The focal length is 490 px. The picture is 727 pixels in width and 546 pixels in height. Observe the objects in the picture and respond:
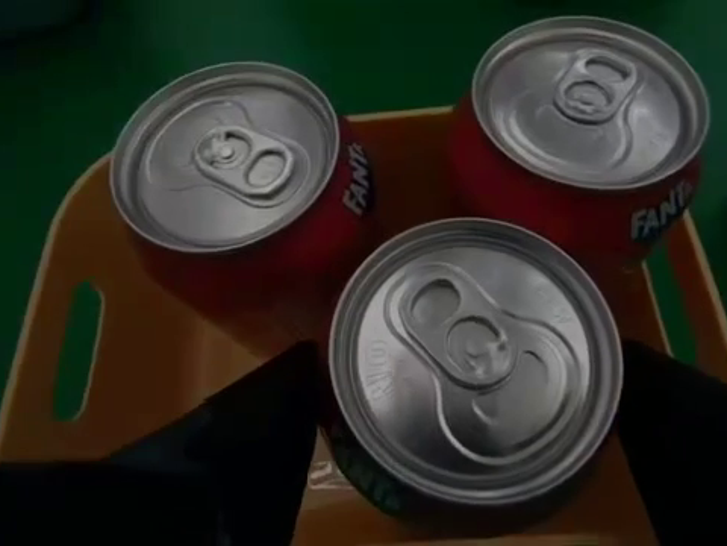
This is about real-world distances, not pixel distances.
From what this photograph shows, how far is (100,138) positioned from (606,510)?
1.052ft

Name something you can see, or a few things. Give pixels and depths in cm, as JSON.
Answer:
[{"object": "red can", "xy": [476, 366], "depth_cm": 8.1}, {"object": "yellow bin", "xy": [43, 364], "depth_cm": 16.4}]

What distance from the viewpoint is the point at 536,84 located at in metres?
0.113

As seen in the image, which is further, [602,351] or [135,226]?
[135,226]

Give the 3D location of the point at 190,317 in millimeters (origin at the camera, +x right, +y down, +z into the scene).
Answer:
(-80, 21, 237)

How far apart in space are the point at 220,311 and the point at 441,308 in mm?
60

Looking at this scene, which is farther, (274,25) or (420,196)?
(274,25)

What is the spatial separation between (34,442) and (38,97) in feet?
0.820

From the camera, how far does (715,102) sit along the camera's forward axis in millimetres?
251

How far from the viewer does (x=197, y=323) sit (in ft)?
0.785

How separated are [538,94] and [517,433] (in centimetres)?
7.8

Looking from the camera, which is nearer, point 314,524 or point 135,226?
point 135,226

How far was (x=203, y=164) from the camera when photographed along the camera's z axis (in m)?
0.115

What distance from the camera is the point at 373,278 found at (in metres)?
0.091

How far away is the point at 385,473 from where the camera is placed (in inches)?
3.05

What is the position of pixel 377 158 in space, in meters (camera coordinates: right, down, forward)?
(0.006, -0.042, 0.181)

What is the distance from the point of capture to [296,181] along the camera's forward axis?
0.111 m

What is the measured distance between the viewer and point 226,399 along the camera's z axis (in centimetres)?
7.8
